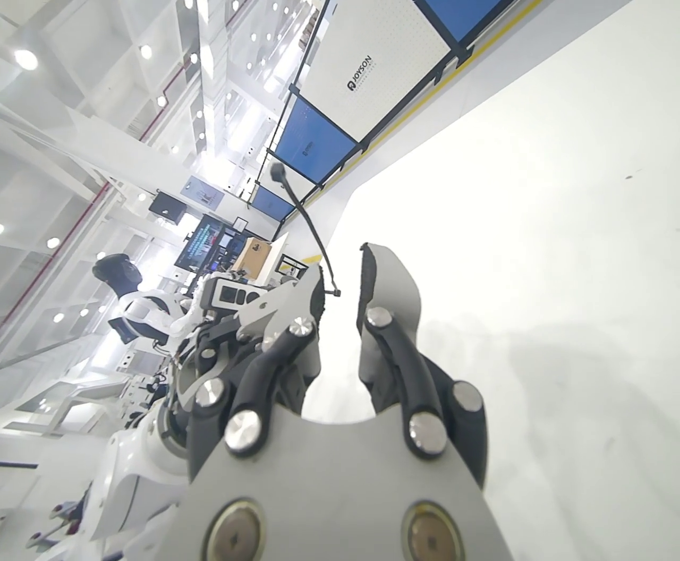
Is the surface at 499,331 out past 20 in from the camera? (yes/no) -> no
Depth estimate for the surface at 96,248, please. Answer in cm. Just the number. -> 414.7
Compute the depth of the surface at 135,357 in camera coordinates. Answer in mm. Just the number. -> 3719
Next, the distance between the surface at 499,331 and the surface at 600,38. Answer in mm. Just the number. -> 316
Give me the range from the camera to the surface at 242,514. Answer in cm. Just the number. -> 4.8
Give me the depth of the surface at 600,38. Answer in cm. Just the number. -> 23.9
